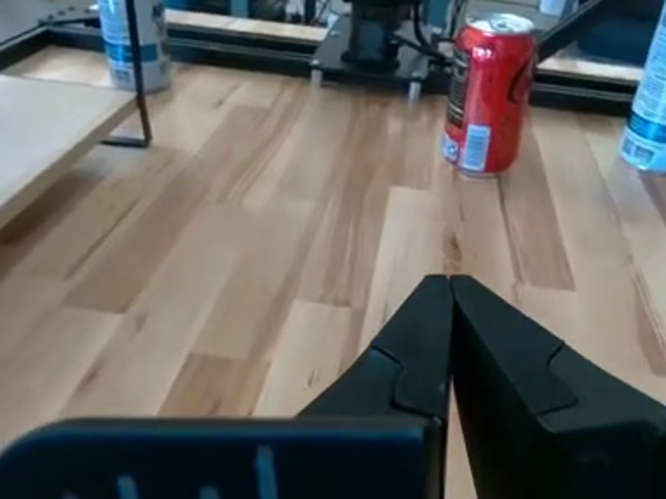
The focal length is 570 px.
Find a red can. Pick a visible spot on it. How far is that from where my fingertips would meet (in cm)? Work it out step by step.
Where the fingertips would meet: at (452, 303), depth ≈ 11.0 cm
Red can: at (494, 44), depth ≈ 42.0 cm
Ahead = object depth - fingertip depth = 42.0 - 11.0 = 31.0 cm
Right of the fingertips ≈ 6.0 cm
Down from the fingertips ≈ -13.8 cm
Straight-line distance = sqrt(ahead^2 + right^2 + down^2) = sqrt(31.0^2 + 6.0^2 + (-13.8)^2) = 34.5 cm
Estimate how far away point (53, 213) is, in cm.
38.3
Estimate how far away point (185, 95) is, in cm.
56.5
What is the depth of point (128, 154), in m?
0.457
